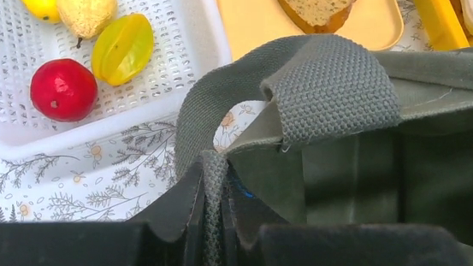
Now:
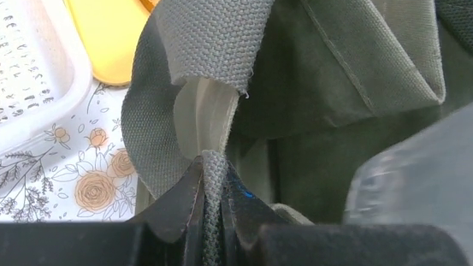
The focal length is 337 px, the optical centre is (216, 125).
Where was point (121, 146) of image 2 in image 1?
[244, 129]
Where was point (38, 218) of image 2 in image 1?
[171, 176]
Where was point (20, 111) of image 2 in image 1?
[170, 89]
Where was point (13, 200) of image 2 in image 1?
[155, 158]
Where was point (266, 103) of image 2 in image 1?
hidden
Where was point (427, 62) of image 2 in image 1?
out of view
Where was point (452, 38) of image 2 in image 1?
out of view
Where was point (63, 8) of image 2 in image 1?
[216, 8]
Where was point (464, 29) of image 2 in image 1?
out of view
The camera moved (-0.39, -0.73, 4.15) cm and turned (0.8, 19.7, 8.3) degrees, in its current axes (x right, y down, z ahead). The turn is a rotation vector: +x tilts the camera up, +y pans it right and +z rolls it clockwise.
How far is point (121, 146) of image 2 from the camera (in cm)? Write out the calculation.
In image 1: (244, 129)
Lens distortion: small
Without the rotation = (244, 129) rotated by (-0.8, -19.7, -8.3) degrees = (127, 138)
Parallax in y = 138 - 146 = -8 px, too small to triangulate
Depth ~ 35.6 cm
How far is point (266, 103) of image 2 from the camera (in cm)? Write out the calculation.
In image 1: hidden, so can't triangulate
Depth ~ 24.3 cm
